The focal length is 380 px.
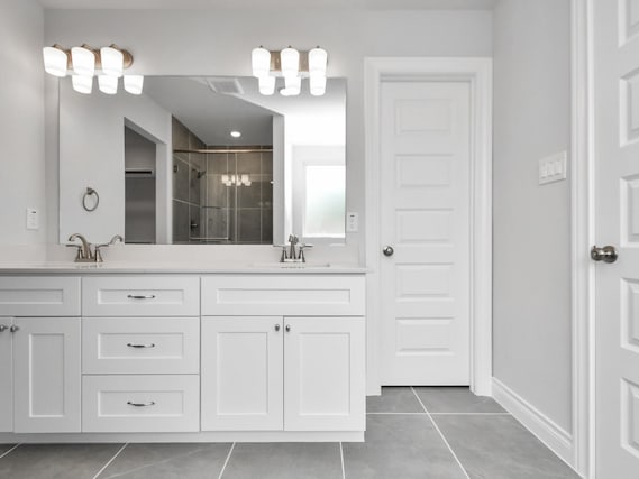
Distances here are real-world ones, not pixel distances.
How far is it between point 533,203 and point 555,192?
0.18 m

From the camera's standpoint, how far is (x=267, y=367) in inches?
66.3

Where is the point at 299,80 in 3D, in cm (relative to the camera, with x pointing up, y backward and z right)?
(94, -225, -12)

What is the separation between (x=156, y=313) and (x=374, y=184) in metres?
1.39

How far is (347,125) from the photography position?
2309 mm

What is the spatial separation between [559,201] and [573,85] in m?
0.47

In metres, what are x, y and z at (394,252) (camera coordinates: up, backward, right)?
(-0.09, -2.39, 0.47)

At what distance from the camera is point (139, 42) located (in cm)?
230

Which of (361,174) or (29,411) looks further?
(361,174)

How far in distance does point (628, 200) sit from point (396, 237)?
124 cm

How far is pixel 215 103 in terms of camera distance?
233cm

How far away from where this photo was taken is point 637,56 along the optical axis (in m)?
1.24

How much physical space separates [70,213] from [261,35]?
5.16 feet

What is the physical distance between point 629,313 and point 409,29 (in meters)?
1.89

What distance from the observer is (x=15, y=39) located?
2120mm

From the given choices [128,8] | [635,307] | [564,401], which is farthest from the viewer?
[128,8]

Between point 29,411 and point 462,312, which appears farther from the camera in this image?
point 462,312

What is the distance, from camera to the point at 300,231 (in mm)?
2318

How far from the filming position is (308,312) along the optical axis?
1.69 m

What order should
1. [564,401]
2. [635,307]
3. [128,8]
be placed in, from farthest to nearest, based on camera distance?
[128,8] > [564,401] > [635,307]

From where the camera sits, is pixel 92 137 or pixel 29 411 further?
pixel 92 137

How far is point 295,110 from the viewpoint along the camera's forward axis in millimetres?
2314

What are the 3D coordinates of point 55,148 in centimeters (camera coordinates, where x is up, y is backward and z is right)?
(55, -231, -159)
